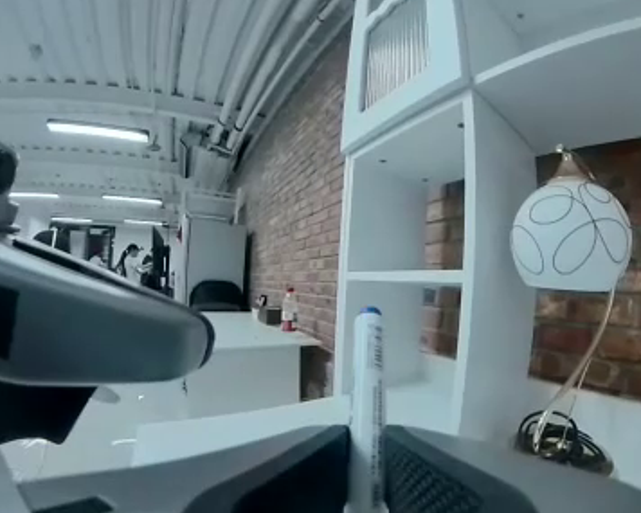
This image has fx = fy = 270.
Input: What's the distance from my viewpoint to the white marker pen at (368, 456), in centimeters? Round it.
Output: 9 cm
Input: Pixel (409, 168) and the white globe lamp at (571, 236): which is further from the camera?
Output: Pixel (409, 168)
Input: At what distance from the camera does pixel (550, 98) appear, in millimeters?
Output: 264 mm
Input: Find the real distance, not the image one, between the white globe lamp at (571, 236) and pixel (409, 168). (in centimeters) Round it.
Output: 40 cm
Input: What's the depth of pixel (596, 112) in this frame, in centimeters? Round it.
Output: 25 cm
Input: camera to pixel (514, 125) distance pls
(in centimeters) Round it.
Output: 35 cm
